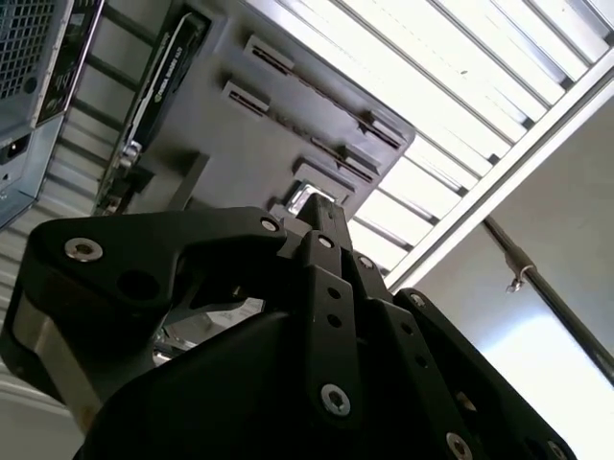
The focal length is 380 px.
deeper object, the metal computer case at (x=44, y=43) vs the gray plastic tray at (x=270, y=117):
the gray plastic tray
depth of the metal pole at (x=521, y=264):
52.9 cm
